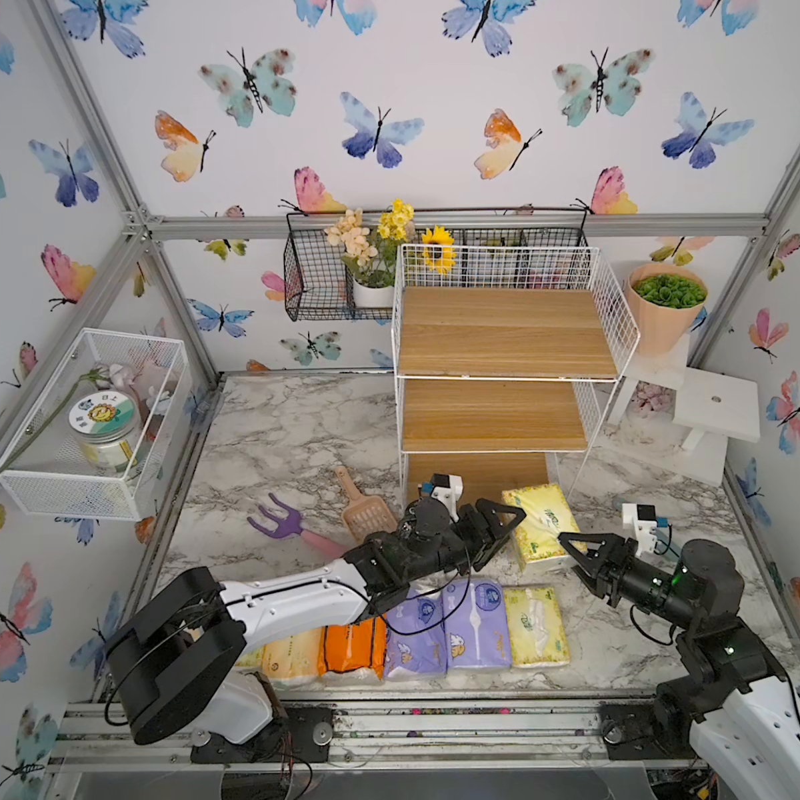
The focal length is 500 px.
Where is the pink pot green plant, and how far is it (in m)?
(664, 304), 0.851 m
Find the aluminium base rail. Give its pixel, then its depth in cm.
(443, 731), 76.2 cm
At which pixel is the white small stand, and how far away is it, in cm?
(713, 409), 95.4 cm
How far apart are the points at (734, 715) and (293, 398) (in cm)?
99.0
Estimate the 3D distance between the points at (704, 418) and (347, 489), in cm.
69.7
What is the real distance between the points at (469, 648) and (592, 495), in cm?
41.7
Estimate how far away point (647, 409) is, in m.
1.047
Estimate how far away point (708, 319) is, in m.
1.138
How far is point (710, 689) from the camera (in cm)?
58.0
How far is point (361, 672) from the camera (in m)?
0.756
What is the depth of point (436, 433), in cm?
81.1
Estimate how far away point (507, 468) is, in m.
1.050
